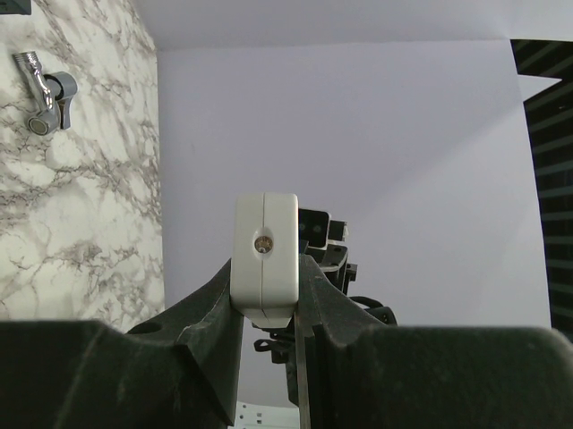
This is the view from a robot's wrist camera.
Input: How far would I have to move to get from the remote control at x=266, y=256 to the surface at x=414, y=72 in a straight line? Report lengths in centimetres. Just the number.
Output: 94.7
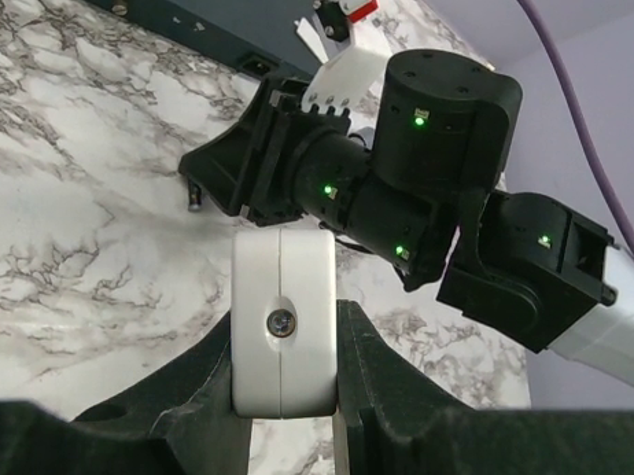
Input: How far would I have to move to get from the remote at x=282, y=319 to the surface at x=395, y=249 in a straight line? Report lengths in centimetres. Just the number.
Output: 22.6
